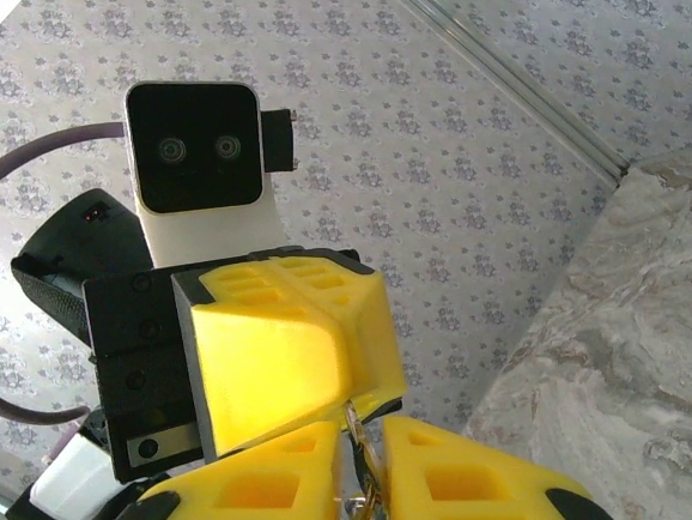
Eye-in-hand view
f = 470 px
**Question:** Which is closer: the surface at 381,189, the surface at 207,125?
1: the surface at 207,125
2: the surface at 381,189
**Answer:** 1

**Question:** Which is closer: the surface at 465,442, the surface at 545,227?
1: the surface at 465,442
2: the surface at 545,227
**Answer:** 1

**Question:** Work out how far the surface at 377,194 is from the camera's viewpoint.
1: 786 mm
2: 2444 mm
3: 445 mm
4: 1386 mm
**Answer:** 1

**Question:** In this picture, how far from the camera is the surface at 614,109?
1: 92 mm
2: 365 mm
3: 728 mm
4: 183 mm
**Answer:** 3

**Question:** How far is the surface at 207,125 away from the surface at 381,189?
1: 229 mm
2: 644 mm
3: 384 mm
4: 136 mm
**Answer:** 2

